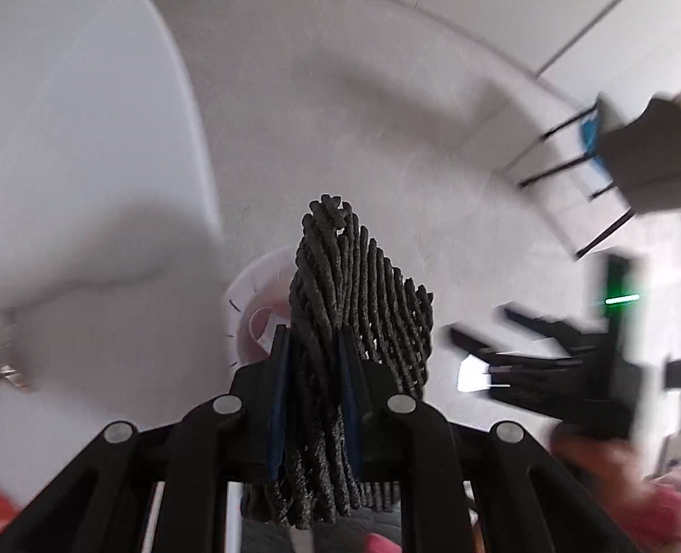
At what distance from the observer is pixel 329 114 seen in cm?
108.8

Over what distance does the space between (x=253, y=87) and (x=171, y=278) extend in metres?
1.062

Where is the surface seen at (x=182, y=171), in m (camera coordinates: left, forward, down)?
(0.102, 0.205, -0.068)

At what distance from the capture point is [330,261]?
14.1 cm

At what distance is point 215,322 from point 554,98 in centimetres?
214.1

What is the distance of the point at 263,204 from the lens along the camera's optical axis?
97.7 centimetres

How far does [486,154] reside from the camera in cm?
126.4

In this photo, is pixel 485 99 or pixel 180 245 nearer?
pixel 180 245

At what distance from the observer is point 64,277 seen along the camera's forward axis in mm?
173

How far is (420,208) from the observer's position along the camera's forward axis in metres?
1.125

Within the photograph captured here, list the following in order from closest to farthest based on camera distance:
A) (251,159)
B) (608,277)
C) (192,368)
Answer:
(608,277) → (192,368) → (251,159)

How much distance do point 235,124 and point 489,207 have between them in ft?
3.092

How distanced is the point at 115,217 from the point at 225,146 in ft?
2.890

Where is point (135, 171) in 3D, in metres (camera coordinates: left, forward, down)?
(0.134, 0.197, -0.069)

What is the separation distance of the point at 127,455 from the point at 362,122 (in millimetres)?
1205

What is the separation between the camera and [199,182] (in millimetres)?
207

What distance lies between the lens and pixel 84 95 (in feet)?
0.622

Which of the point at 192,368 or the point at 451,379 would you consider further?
the point at 451,379

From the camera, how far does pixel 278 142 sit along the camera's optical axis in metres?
1.020

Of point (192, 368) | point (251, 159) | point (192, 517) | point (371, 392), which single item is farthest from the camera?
point (251, 159)

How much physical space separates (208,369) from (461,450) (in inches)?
6.28

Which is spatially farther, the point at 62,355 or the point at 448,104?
the point at 448,104

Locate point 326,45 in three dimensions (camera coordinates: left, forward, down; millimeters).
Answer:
(35, 1140, -881)
